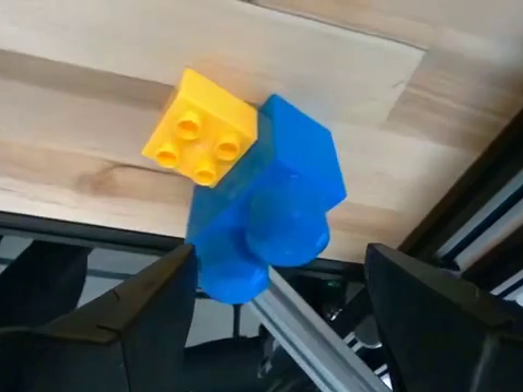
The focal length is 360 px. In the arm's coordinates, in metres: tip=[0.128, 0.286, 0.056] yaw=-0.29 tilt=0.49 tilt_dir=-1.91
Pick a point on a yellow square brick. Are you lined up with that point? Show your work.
Yellow square brick: at (205, 134)
Where the gripper would land: (286, 248)
Offset right in the image ≈ -0.029 m
Offset up in the image ≈ 0.015 m
Image right, in the arm's axes = (cos(yaw), sin(yaw)) = (cos(-0.29), sin(-0.29)) = (0.958, -0.286)
Image up, in the arm's axes = (-sin(yaw), cos(yaw)) = (0.286, 0.958)
Move = offset right × image right + offset up × image up = -0.029 × (0.958, -0.286) + 0.015 × (0.286, 0.958) = (-0.023, 0.023) m
Goal = tip + move = (0.128, 0.286) + (-0.023, 0.023) = (0.105, 0.309) m
Length of the move = √((-0.023)² + 0.023²) = 0.033 m
Lined up (within 0.02 m)? 0.033 ≥ 0.02, so no
